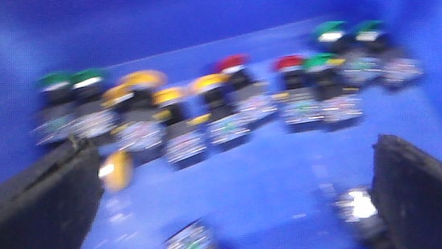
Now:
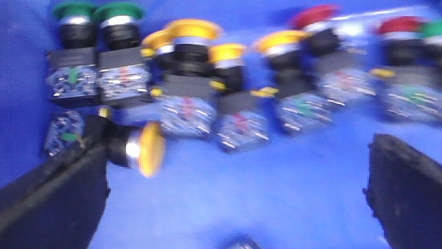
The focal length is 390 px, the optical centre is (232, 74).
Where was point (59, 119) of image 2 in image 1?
hidden
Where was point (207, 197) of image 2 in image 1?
[165, 202]
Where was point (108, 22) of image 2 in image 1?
[82, 83]
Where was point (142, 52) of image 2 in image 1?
[108, 101]
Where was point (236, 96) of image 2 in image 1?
[178, 124]
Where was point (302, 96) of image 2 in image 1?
[226, 119]
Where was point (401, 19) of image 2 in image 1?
[288, 58]
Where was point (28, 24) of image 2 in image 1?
[24, 90]
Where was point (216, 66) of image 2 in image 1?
[163, 105]
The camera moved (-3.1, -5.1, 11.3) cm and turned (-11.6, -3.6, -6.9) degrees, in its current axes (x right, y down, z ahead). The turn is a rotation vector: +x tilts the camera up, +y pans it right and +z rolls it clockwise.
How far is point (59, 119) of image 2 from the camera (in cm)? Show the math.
In image 1: hidden, so can't triangulate
Depth ≈ 27.1 cm
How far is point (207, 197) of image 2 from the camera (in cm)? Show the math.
In image 1: (165, 202)
Lens distortion: small
With the camera's turn undone = (165, 202) rotated by (11.6, 3.6, 6.9) degrees = (183, 111)
Disparity in y = 111 − 197 = -86 px
Pixels from centre = 111 − 74 = 37 px
Depth = (focal length × move down − pixels from centre × move ahead) ÷ disparity = (390 × (-5.1) − 37 × 11.3) ÷ (-86) = (-1989 − 418.1) ÷ (-86) = -2407.1 ÷ (-86) = 28.0 cm
